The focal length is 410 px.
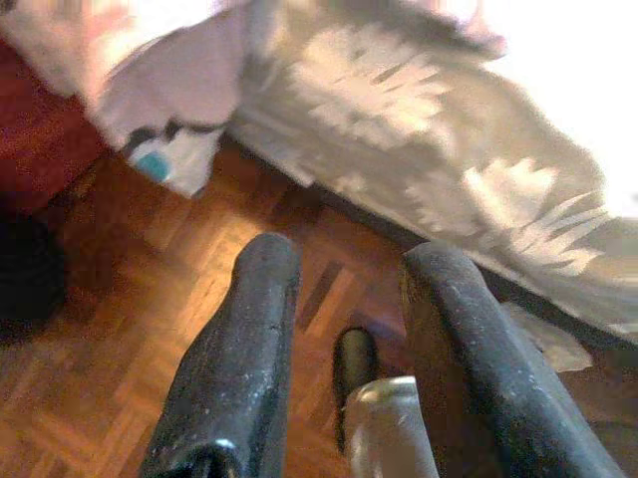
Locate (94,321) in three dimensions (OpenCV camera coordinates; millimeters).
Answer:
(-385, 145, 696)

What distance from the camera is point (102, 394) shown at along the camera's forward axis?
2.236ft

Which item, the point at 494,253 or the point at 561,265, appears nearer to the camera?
the point at 561,265

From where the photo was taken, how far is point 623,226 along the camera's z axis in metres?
0.270

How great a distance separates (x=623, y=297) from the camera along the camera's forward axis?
0.314 metres

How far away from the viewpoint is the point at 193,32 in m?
0.243

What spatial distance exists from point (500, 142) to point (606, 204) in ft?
0.266

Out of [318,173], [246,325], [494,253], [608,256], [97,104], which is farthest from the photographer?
[318,173]

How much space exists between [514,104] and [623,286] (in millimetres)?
165

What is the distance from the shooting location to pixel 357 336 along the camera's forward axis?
643 millimetres

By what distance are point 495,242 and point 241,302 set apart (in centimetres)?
31.6

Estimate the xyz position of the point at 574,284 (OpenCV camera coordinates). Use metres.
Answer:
(0.207, 0.038, 0.322)

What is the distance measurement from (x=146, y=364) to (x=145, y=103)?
0.546 m

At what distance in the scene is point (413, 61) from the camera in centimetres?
26.7

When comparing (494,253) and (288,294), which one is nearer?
(288,294)

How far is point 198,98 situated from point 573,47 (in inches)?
9.75

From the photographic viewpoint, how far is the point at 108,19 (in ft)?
0.698

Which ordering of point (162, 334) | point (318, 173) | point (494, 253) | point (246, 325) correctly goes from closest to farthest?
1. point (246, 325)
2. point (494, 253)
3. point (318, 173)
4. point (162, 334)

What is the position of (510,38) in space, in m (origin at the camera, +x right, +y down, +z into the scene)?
(0.118, -0.122, 0.246)

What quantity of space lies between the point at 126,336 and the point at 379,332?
1.409 ft

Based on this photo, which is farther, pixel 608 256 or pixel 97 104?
pixel 608 256

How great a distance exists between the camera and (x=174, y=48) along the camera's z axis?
24.0 cm

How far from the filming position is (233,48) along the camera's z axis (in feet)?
0.931
